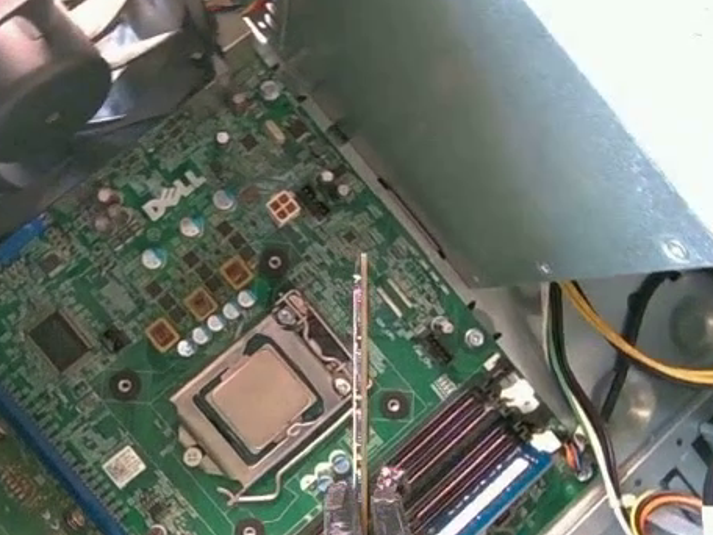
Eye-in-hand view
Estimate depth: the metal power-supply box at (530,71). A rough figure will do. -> about 5 in
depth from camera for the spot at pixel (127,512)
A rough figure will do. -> about 9 in
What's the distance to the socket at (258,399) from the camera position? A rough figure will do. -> about 9 in
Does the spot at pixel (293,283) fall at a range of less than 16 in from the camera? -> yes
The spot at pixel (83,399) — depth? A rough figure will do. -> about 9 in
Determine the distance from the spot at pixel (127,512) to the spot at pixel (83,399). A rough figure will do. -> about 2 in
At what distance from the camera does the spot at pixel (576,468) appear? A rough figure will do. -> about 10 in
